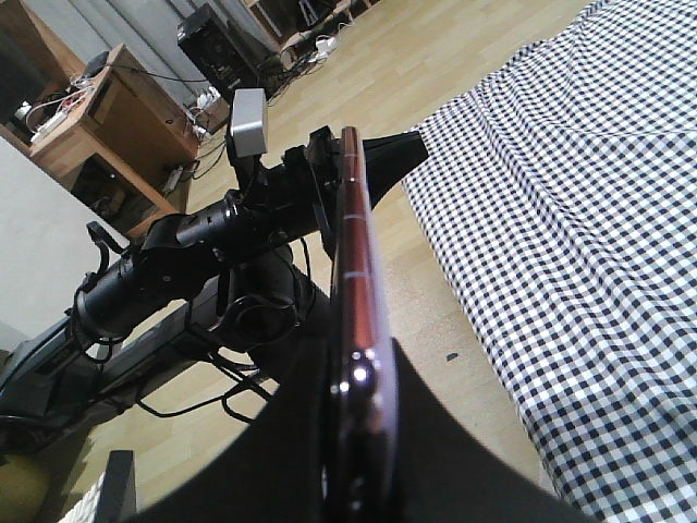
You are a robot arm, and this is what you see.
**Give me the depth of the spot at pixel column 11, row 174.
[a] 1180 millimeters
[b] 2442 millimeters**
b

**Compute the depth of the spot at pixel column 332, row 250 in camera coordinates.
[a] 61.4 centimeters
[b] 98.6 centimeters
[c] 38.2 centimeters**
c

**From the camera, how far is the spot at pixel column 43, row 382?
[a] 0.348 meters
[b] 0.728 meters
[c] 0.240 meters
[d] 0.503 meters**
d

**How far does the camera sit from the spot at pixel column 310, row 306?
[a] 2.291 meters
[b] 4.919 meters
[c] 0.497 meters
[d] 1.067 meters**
c

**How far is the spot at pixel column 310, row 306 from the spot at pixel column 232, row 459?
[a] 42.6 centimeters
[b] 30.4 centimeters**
a

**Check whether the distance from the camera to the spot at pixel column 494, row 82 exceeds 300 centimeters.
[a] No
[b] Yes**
a

